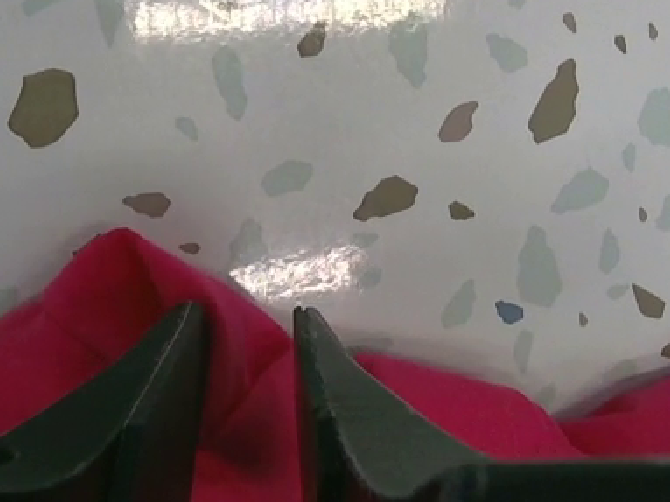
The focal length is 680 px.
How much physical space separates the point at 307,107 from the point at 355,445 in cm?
11.3

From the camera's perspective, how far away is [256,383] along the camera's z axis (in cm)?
16.9

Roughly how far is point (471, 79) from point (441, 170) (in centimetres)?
2.6

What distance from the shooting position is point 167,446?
3.97 inches

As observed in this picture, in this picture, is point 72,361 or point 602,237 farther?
point 602,237

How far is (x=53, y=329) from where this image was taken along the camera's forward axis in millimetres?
151

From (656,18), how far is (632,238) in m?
0.068

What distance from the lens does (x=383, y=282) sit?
195 millimetres

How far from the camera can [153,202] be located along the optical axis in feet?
0.541

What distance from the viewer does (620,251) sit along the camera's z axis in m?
0.223

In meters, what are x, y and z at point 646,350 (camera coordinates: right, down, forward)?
(0.104, 0.033, 0.239)

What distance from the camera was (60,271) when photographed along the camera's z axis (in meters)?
0.157

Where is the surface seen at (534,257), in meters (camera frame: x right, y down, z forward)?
(0.060, 0.002, 0.212)

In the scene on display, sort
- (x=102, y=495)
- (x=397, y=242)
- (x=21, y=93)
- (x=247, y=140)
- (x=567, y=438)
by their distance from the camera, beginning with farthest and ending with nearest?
(x=567, y=438)
(x=397, y=242)
(x=247, y=140)
(x=21, y=93)
(x=102, y=495)

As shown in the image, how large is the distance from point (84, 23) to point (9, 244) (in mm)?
54

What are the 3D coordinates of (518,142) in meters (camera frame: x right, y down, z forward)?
(0.053, -0.031, 0.199)

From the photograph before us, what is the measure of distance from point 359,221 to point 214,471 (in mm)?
75

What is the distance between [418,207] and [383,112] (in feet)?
0.095

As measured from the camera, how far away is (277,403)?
172 mm

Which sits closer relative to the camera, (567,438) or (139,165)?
(139,165)

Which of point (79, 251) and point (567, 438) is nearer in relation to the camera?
point (79, 251)

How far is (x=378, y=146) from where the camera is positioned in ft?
0.600

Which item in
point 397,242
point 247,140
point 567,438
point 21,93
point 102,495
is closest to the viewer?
point 102,495
